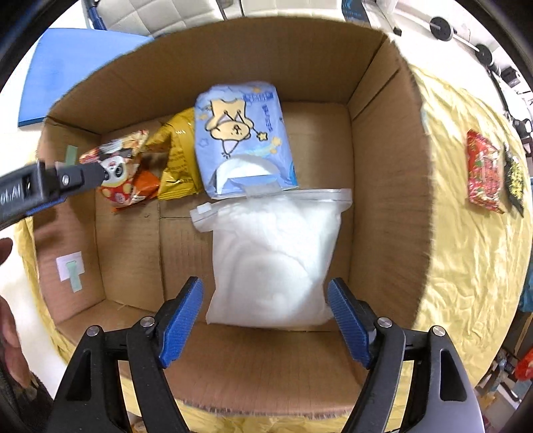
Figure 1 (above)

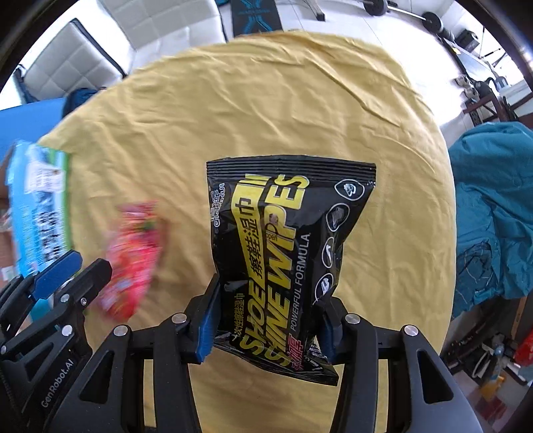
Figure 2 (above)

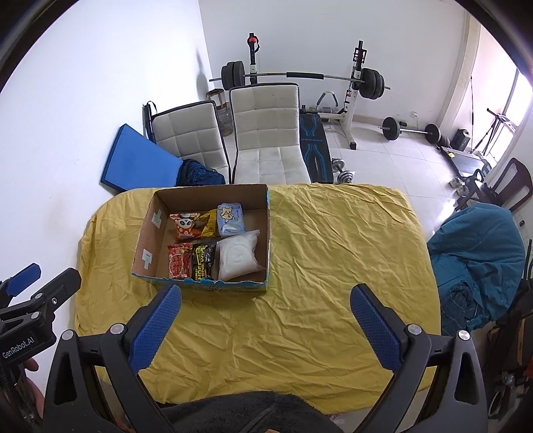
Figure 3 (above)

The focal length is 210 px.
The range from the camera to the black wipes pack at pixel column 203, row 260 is 19.7 in.
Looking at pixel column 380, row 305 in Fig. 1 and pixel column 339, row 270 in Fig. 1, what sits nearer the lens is pixel column 380, row 305 in Fig. 1.
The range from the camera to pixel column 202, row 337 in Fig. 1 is 7.2 in.
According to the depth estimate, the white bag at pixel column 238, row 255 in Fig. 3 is 18.9 in from the camera.
